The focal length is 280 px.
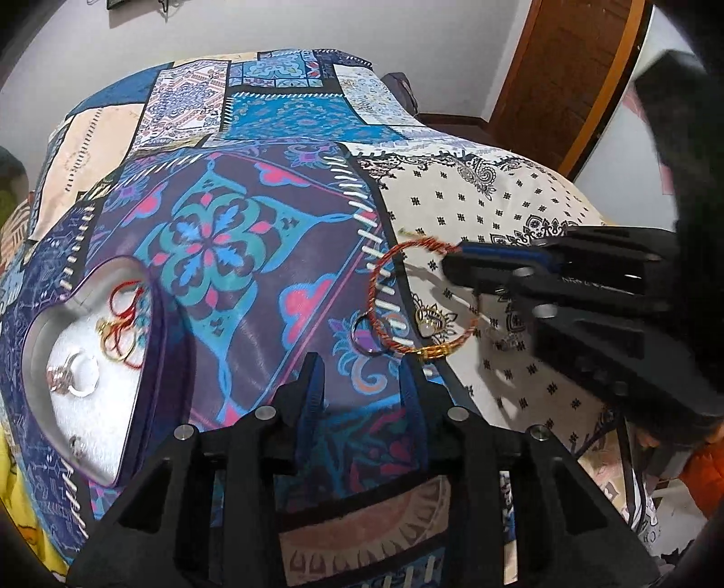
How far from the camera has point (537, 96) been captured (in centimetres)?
115.3

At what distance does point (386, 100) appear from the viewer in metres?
0.460

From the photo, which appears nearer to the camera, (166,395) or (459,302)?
(166,395)

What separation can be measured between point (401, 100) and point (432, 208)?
4.266 ft

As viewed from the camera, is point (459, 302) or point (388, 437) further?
point (459, 302)

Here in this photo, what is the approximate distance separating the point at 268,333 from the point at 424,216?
119mm

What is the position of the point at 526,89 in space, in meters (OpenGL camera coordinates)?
(1.050, 1.296, -1.197)

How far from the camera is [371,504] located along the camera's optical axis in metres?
0.087

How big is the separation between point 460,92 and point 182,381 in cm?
203.4

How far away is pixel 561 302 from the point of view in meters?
0.080

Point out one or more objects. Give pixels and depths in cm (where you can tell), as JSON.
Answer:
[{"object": "dark ring", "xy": [367, 335]}, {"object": "patterned quilt", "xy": [254, 244], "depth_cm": 13.1}, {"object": "small pendant", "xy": [430, 321], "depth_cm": 14.7}, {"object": "heart-shaped blue box", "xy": [86, 385]}, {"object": "red-and-gold twisted bangle", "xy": [385, 290]}, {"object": "wooden door", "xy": [566, 68]}]

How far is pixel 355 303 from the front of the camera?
138mm

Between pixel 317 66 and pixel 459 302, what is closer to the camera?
pixel 459 302

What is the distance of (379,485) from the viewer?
0.093m

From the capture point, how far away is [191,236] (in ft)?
0.416

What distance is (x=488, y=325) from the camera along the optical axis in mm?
152

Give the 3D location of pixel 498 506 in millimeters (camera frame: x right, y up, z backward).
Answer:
(29, -47, -41)

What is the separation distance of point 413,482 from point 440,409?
0.141 ft
